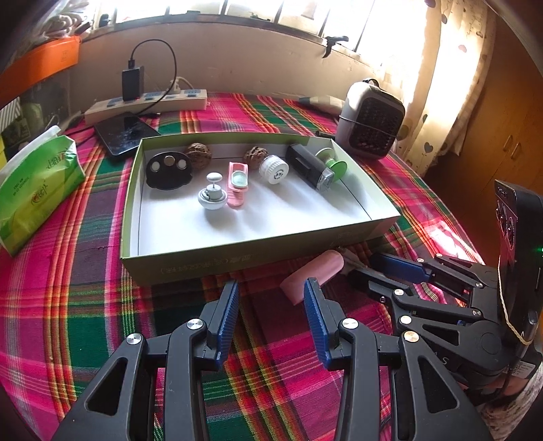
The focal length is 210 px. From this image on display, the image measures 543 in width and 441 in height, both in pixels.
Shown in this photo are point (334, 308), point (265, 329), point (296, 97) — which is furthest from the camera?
point (296, 97)

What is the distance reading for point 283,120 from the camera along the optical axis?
372mm

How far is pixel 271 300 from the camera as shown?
0.140 m

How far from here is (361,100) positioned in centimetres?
25.7

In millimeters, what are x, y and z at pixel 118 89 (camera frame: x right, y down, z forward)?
(-373, -346, 319)

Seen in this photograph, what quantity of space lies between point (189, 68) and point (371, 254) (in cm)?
54.8

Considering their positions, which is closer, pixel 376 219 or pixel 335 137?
pixel 376 219

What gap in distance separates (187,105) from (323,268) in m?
0.361

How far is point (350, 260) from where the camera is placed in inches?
6.53

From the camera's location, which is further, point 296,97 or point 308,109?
point 296,97

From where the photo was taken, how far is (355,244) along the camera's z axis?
7.60 inches

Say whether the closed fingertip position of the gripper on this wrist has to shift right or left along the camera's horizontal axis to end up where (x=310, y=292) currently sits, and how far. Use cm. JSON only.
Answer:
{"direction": "right", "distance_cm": 2.0}

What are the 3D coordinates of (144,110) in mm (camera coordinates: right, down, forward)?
(-229, -218, 281)

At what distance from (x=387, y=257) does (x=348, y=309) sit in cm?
6.3

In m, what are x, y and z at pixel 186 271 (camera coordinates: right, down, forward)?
(-0.054, 0.026, 0.123)

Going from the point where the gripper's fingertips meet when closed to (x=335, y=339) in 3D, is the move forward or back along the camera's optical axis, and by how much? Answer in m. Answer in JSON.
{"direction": "back", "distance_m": 0.058}

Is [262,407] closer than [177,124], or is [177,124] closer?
[262,407]

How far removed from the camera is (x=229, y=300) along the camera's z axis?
9.8 centimetres

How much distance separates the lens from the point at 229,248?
12.0 cm

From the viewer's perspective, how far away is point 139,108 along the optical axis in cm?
27.5

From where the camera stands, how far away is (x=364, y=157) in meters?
0.339

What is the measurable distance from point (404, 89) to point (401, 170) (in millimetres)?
272

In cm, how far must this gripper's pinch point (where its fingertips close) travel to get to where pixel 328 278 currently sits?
4.3

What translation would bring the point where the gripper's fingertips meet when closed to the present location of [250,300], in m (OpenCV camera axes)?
(-0.014, 0.013, 0.007)

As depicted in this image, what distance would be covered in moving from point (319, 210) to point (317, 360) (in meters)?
0.144

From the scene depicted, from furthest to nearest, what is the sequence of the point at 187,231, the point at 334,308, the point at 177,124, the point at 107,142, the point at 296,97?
the point at 296,97
the point at 177,124
the point at 107,142
the point at 187,231
the point at 334,308
